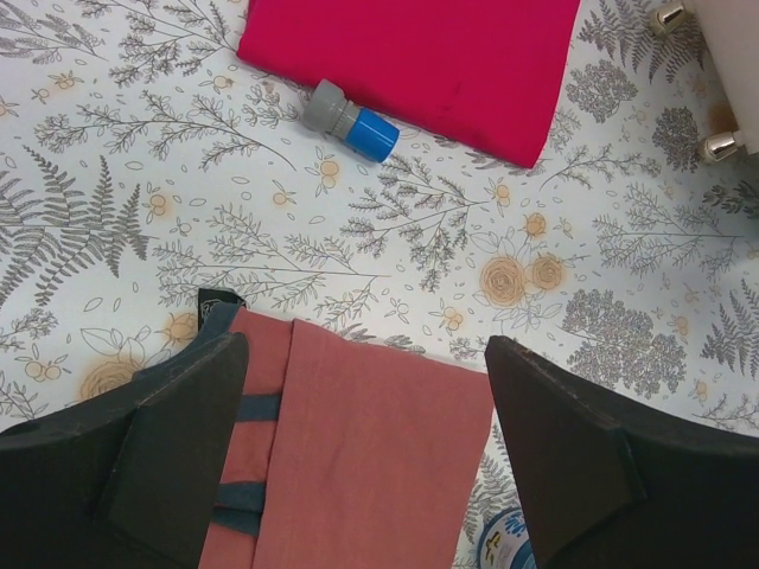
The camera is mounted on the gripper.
Input: Compute the distance along the gripper's forward axis from the finger tips to the red cloth seen at column 467, row 70. I need it in cm.
Output: Around 27 cm to go.
Input: Is the gripper lined up with the red cloth seen at column 467, row 70 to within 4.7 cm?
Output: no
